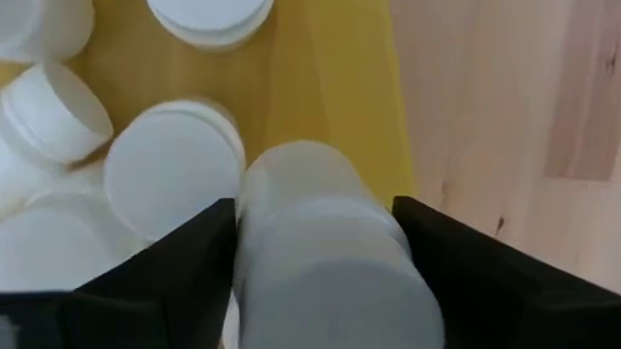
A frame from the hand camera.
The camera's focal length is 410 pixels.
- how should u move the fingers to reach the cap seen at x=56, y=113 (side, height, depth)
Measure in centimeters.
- Left: 8.5cm, up: 1.9cm, forward: 3.4cm
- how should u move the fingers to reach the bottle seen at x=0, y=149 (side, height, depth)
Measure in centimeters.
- Left: 10.3cm, up: 0.8cm, forward: 2.9cm
